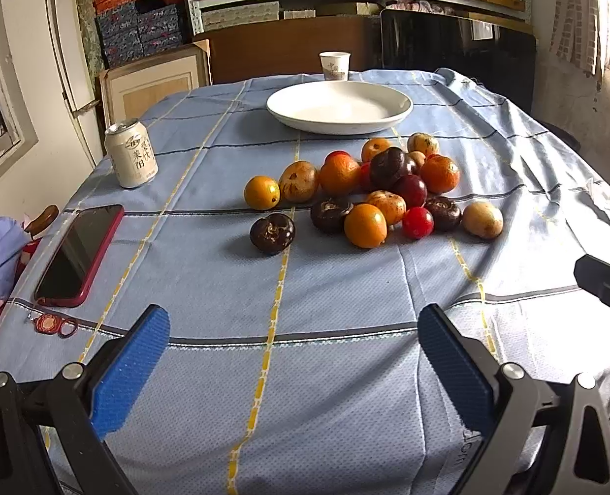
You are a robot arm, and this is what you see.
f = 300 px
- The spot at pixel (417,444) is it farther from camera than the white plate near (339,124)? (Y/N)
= N
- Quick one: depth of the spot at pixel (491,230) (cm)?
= 25.5
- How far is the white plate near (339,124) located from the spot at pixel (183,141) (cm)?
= 27.6
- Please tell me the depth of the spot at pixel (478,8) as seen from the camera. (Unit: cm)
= 107.2
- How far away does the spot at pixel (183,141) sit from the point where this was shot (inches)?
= 18.8
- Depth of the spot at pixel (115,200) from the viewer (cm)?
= 36.0
